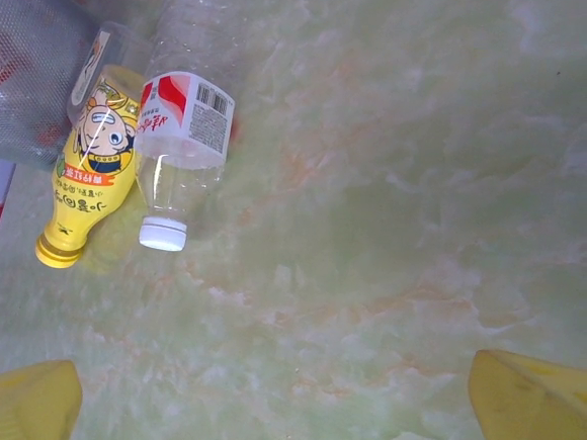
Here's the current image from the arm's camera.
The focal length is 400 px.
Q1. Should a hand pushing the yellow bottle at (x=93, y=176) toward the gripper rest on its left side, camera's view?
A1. yes

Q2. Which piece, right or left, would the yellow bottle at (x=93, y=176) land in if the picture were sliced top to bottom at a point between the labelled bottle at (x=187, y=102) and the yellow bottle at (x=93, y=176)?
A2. left

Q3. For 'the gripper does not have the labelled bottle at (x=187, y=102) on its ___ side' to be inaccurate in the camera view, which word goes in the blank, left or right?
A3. left

